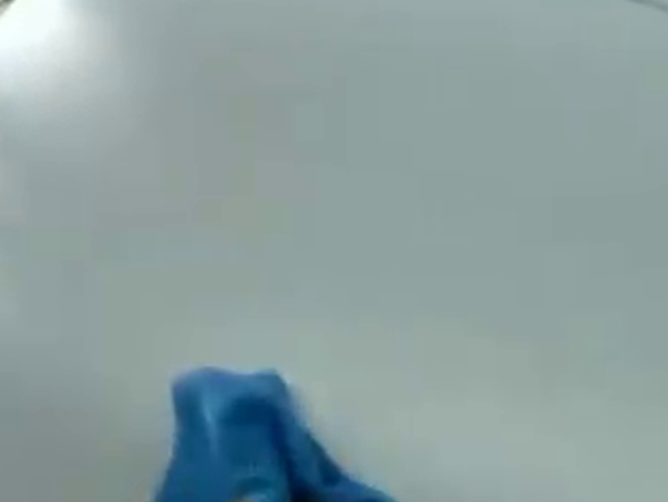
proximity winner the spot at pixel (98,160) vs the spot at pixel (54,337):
the spot at pixel (54,337)
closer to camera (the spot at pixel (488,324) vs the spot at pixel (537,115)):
the spot at pixel (488,324)
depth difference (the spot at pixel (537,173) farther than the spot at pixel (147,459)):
3.2 cm
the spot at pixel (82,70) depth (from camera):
28.4 cm
